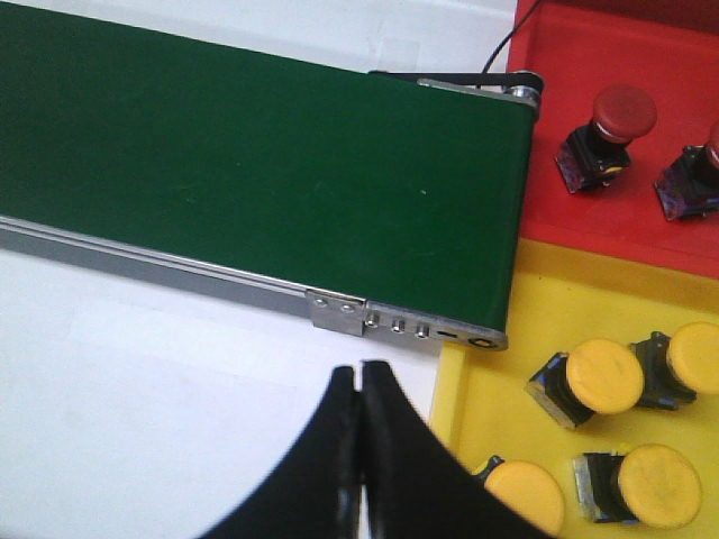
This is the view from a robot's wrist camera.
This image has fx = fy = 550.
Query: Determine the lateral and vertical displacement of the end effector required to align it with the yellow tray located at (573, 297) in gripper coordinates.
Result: Right 14.1 cm, down 8.5 cm.
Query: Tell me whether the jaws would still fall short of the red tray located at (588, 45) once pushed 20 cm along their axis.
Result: Yes.
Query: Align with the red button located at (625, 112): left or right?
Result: Right.
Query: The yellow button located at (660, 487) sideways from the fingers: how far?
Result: Right 13.9 cm.
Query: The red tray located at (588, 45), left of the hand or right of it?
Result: Right.
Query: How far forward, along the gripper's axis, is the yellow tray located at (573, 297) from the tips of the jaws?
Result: Approximately 24.3 cm.
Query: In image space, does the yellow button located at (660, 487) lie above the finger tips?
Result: No.
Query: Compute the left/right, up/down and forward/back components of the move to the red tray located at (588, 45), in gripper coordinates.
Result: Right 18.3 cm, up 7.3 cm, forward 38.9 cm.
